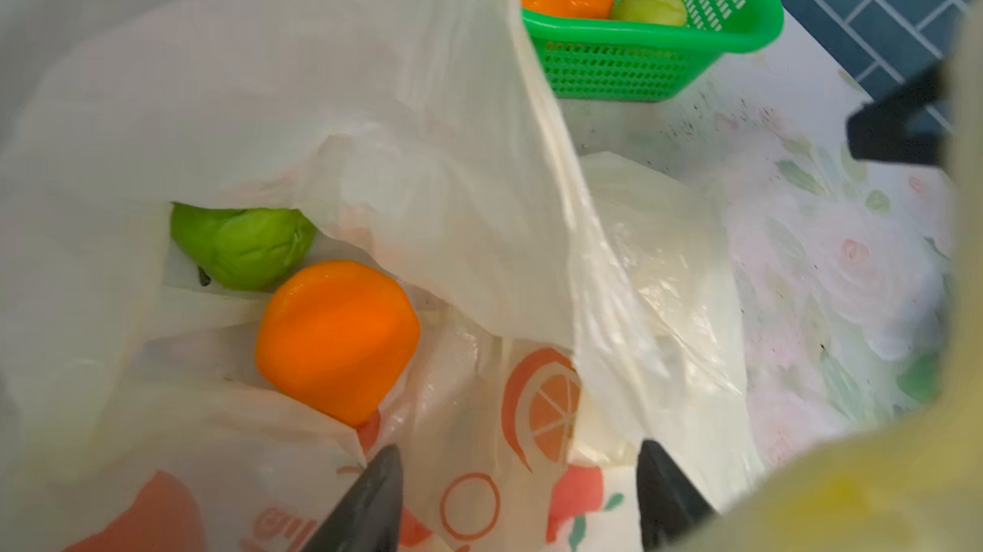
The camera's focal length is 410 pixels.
Suppose the green fruit at 241,241 moved straight down the image without any sideways drift. Would it end up in the right half of the frame? Answer: No
To line up the gripper with the orange fruit at 336,338, which way, left or right, should the gripper be moved in the camera's view? Answer: Left
